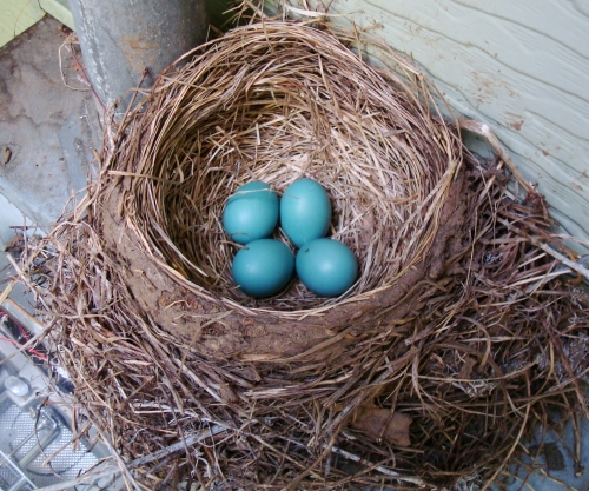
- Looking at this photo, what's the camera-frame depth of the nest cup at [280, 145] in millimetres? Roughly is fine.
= 383
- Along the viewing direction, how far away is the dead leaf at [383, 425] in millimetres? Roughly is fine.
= 316
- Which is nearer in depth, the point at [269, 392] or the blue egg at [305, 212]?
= point at [269, 392]
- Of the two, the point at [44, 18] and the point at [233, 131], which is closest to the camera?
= point at [233, 131]
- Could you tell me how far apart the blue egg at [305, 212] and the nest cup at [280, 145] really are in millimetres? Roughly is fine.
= 42
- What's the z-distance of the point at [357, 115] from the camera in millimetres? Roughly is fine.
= 357
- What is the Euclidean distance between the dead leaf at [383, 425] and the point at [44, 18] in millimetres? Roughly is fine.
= 267
